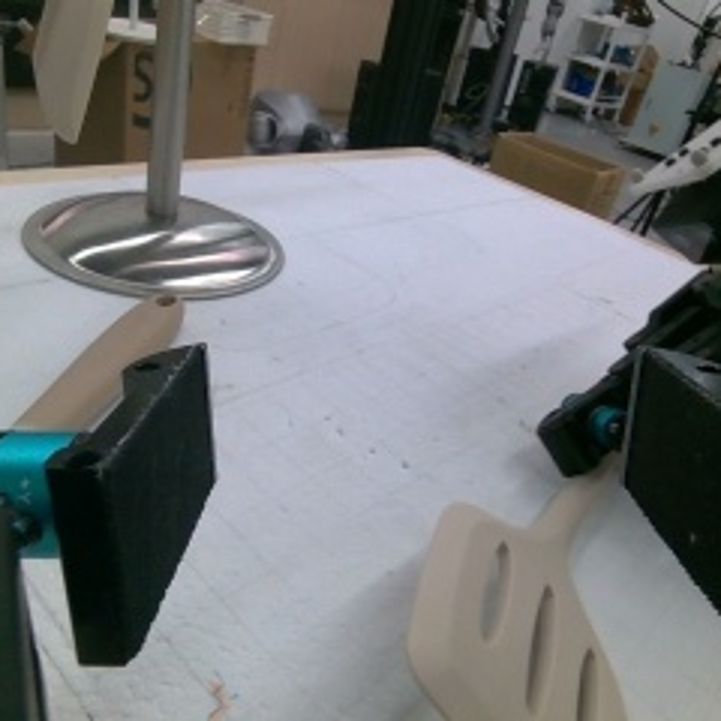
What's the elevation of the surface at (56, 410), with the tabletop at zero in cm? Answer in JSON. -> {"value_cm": 1.6}
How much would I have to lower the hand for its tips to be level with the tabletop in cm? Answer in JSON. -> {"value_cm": 10.4}
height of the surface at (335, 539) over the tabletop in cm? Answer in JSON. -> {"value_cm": 0.0}
